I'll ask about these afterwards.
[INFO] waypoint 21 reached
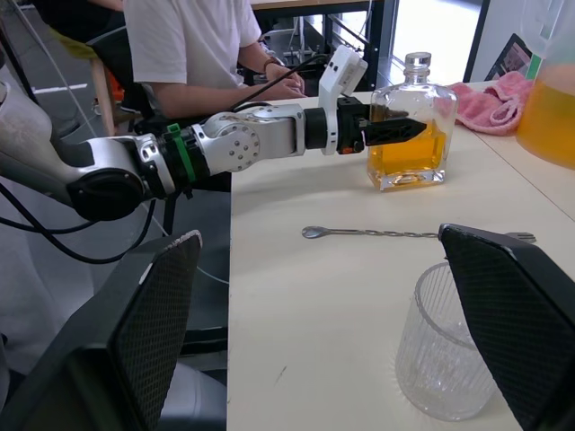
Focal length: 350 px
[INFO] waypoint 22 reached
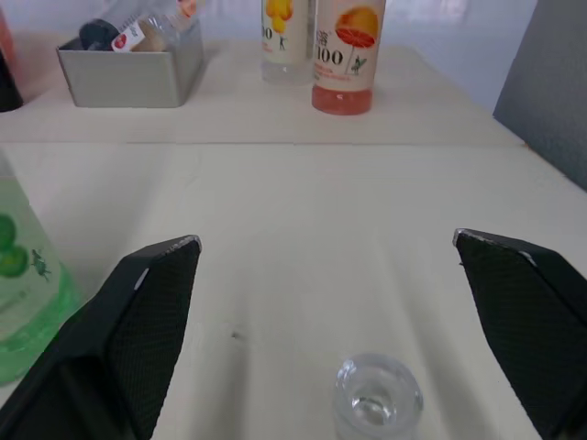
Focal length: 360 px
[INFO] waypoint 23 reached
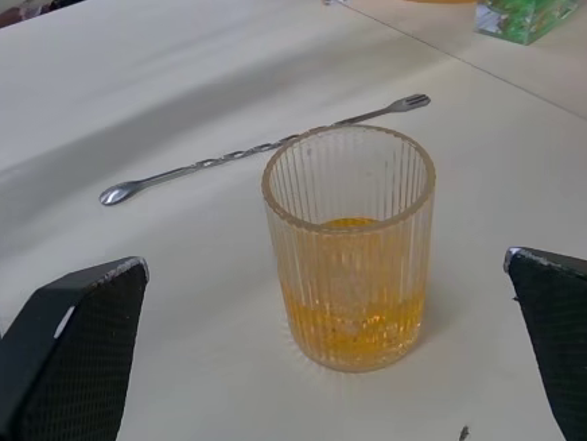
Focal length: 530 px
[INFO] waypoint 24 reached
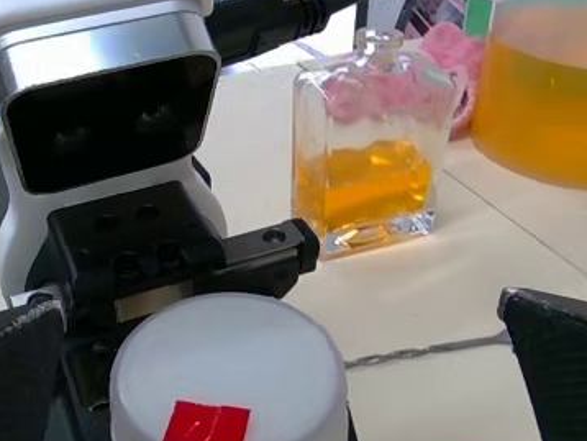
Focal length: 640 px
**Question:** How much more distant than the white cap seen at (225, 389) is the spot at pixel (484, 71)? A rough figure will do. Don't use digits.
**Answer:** forty-nine centimetres

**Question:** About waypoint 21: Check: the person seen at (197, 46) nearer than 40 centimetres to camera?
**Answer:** no

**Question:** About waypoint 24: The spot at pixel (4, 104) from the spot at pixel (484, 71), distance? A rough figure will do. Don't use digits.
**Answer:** fifty-three centimetres

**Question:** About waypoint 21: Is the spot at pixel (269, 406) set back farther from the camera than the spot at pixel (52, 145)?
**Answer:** no

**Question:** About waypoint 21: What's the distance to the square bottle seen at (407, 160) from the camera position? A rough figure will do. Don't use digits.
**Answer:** forty-four centimetres

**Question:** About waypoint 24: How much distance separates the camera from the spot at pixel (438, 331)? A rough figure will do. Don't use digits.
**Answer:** thirty-nine centimetres

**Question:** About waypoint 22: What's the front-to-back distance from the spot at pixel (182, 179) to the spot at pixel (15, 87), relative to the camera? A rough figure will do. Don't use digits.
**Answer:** ten centimetres

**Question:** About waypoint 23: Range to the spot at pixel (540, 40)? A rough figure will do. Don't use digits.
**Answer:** forty-six centimetres

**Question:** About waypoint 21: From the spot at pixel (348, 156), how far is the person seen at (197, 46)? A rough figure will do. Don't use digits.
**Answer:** sixty centimetres

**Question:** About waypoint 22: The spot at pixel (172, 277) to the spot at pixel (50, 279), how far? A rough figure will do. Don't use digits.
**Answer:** ten centimetres

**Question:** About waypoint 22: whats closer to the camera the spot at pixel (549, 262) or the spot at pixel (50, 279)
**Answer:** the spot at pixel (549, 262)

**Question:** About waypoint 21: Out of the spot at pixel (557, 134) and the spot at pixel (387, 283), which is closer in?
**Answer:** the spot at pixel (387, 283)

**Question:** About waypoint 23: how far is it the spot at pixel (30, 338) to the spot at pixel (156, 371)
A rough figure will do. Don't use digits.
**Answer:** twenty centimetres

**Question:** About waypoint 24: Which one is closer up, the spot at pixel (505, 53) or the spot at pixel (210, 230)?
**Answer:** the spot at pixel (210, 230)

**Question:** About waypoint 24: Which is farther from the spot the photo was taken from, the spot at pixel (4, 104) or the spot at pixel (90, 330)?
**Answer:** the spot at pixel (90, 330)

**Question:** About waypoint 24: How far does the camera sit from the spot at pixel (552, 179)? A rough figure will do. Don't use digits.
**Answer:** fifty-four centimetres

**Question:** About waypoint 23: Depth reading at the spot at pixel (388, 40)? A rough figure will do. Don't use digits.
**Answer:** forty-nine centimetres

